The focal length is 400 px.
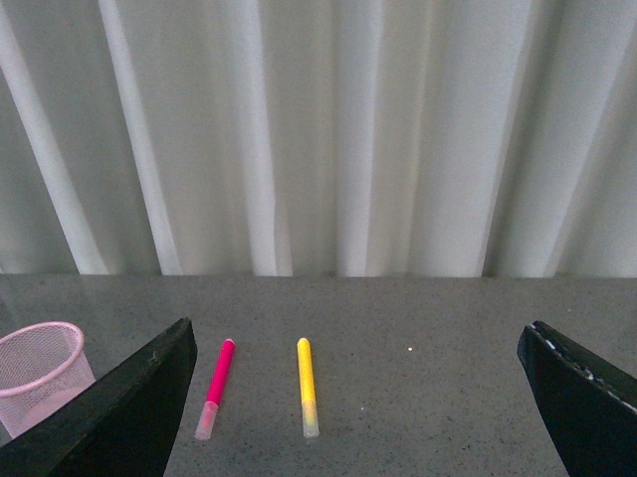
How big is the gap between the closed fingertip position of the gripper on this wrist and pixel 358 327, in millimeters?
452

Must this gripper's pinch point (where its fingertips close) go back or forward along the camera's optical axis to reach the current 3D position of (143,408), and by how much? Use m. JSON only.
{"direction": "back", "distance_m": 0.024}

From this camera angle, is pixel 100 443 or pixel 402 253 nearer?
pixel 100 443

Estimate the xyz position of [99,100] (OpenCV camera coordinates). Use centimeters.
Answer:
(-31.2, -20.3, 55.8)

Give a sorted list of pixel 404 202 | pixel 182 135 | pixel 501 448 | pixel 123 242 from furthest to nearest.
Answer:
pixel 123 242, pixel 404 202, pixel 182 135, pixel 501 448

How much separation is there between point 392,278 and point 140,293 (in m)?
0.400

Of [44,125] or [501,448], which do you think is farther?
[44,125]

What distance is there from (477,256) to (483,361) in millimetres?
201

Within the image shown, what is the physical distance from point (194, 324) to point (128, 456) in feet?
1.657

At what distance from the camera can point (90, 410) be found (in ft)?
0.220

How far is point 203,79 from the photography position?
1.807 feet

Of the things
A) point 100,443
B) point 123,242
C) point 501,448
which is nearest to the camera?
point 100,443

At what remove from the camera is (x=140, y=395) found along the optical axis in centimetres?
7.5

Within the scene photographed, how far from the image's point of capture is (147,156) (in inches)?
21.46

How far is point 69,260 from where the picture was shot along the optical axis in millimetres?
700

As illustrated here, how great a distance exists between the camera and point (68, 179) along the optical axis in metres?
0.563

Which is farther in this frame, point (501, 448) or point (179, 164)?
point (179, 164)

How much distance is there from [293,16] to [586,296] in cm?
58.1

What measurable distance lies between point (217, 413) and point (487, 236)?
461 mm

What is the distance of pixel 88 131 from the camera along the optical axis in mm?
567

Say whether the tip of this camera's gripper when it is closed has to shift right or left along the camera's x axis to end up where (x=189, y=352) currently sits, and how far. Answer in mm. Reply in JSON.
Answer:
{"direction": "left", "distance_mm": 40}

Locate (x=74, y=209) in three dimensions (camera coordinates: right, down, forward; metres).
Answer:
(-0.367, -0.051, 0.590)

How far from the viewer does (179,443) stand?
0.390 meters

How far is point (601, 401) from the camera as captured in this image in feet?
0.241

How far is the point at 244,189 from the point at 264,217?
0.171 feet

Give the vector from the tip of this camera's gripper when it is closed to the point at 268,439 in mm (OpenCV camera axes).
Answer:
(-58, 174, 293)

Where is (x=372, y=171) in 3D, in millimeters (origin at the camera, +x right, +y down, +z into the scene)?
(75, -100, 550)
